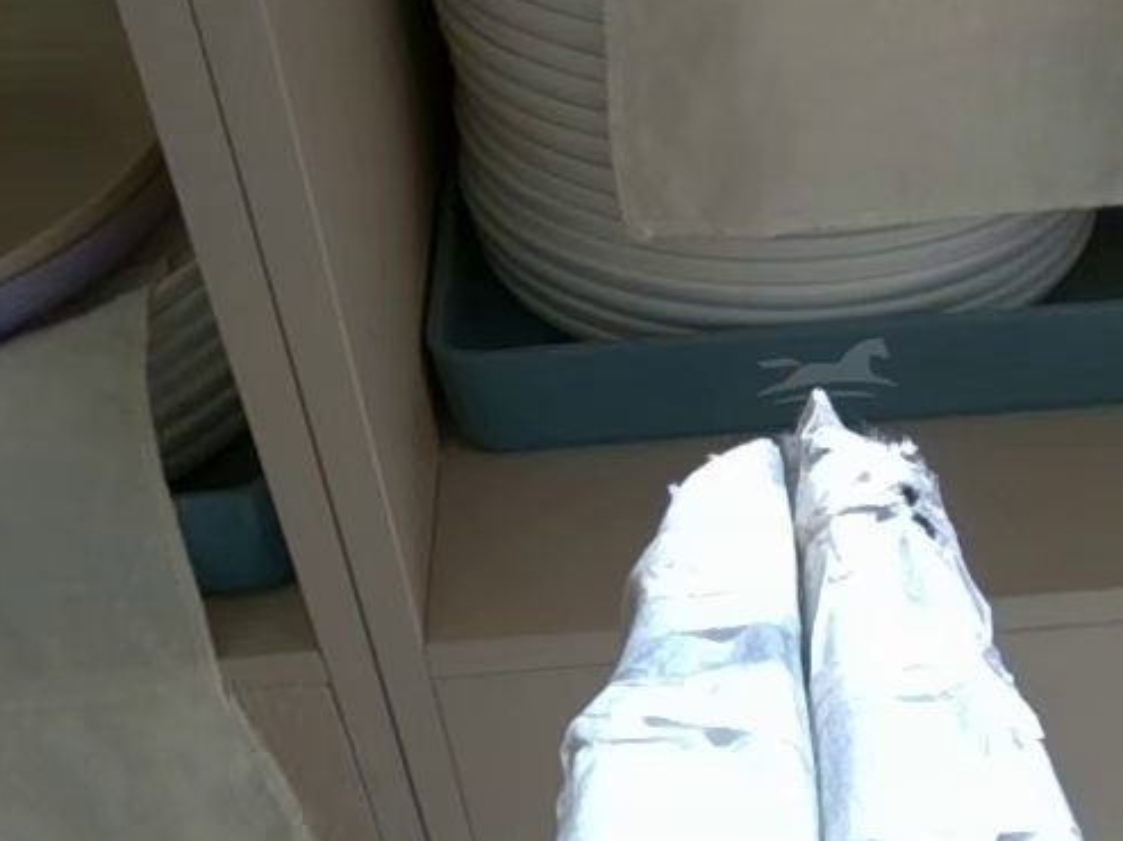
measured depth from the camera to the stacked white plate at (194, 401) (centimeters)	42.9
